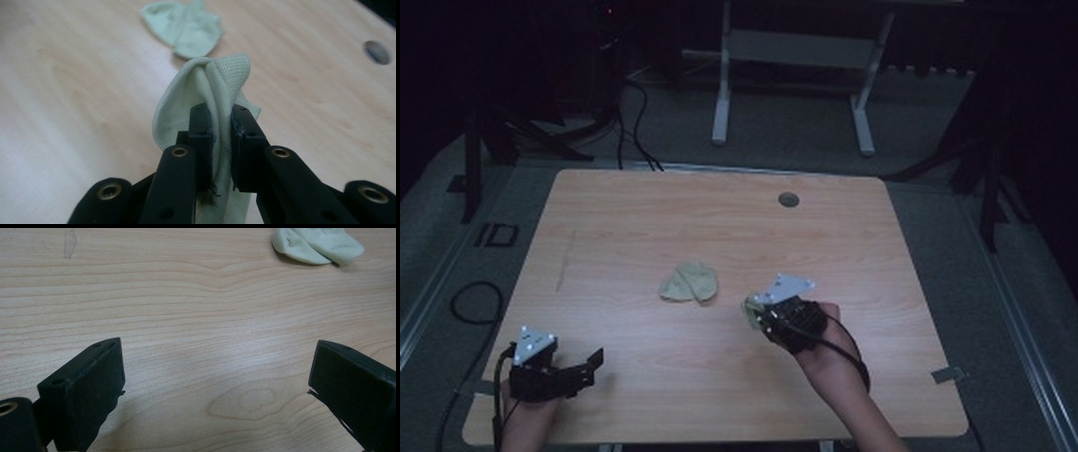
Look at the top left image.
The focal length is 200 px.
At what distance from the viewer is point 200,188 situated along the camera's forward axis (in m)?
0.080

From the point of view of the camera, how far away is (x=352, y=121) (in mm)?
274

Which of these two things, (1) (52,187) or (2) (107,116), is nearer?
(1) (52,187)

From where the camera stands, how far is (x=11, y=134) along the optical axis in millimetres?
192

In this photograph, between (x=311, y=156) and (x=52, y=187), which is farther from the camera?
(x=311, y=156)

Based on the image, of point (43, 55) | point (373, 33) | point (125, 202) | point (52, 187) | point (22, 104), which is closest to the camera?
point (125, 202)

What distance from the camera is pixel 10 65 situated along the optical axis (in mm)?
215

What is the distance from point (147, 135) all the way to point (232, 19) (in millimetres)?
212

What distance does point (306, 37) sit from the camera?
0.319m

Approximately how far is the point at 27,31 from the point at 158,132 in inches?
8.85

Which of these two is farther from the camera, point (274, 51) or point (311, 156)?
point (274, 51)

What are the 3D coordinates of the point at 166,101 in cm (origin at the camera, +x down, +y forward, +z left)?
(-0.6, 12.2, 1.9)

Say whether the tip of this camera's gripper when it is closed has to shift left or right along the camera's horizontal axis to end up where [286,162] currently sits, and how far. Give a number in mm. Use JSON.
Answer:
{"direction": "right", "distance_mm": 20}

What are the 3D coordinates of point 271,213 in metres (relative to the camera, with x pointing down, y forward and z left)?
(0.033, 0.065, -0.024)

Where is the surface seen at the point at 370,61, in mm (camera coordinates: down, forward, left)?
(-81, 327, -281)

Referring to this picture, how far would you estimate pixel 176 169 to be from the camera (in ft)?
0.206

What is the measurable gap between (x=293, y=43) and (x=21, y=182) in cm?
37.0

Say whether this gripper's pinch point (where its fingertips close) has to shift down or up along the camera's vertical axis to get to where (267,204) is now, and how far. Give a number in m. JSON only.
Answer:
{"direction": "down", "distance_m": 0.025}

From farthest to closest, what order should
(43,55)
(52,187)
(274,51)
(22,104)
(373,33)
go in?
(373,33)
(274,51)
(43,55)
(22,104)
(52,187)

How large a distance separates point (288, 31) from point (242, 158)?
1.011ft

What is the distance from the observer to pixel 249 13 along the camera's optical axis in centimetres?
31.5

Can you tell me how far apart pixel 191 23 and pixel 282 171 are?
0.264 meters

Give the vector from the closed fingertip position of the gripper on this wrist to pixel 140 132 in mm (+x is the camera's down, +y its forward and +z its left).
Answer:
(16, 103, 69)

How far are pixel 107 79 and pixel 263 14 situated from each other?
0.255 m

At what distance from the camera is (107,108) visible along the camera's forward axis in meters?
0.218

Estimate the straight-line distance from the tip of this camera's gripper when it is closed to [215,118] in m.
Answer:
0.015

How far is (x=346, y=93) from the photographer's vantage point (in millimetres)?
292
